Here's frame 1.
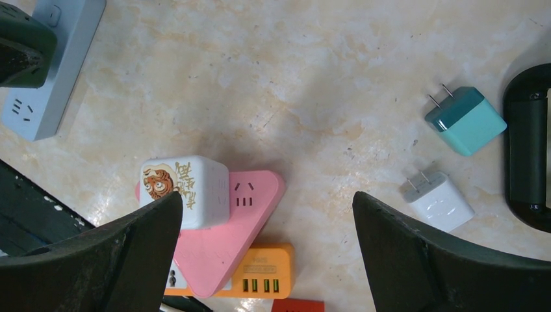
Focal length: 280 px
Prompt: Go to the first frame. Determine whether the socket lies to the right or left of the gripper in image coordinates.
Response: left

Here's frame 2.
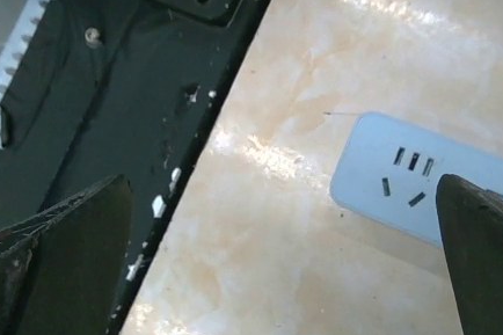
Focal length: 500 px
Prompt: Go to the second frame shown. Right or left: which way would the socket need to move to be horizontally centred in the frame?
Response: left

